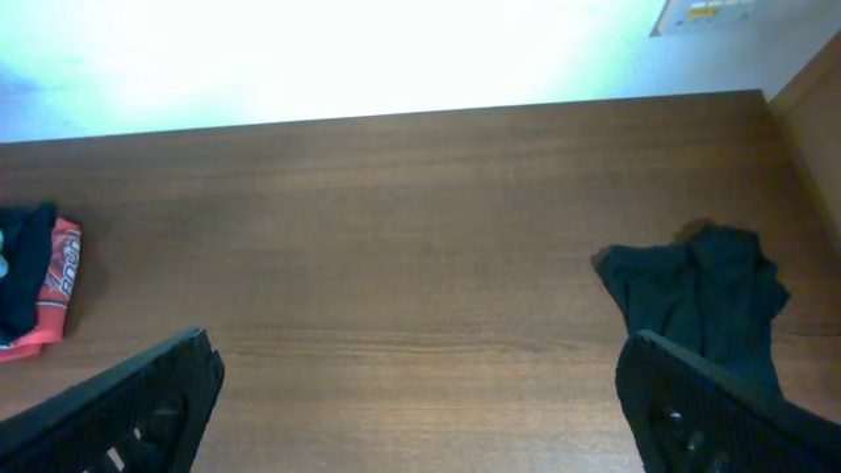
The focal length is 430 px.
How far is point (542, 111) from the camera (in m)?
0.738
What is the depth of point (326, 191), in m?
0.704
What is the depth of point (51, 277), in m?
0.634
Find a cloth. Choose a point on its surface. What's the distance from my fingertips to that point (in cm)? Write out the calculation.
Where the fingertips would meet: pixel (415, 391), depth ≈ 9.5 cm
Cloth: pixel (59, 280), depth ≈ 64.0 cm
Ahead = object depth − fingertip depth = 64.0 − 9.5 = 54.5 cm
Right of the fingertips ≈ -54.1 cm
Down from the fingertips ≈ 3.4 cm
Distance = √(ahead² + right² + down²) = √(54.5² + (-54.1)² + 3.4²) = 76.9 cm
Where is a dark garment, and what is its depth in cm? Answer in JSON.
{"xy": [699, 293], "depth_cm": 57.2}
